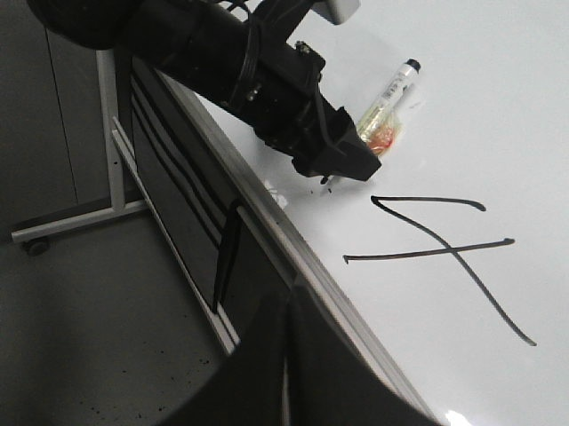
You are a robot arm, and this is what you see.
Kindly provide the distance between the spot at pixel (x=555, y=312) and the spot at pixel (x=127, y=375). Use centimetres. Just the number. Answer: 105.1
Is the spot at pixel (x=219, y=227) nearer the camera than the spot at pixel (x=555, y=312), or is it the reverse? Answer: spot at pixel (x=555, y=312)
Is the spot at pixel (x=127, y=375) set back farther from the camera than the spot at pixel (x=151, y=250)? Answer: no
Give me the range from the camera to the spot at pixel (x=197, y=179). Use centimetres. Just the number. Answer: 64.0
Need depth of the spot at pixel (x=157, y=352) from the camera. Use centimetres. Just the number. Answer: 114.9
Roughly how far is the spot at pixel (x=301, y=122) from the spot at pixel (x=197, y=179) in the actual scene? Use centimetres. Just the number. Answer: 37.8
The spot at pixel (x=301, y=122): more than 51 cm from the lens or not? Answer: no
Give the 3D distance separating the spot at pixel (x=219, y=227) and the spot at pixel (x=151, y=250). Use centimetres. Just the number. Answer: 79.7
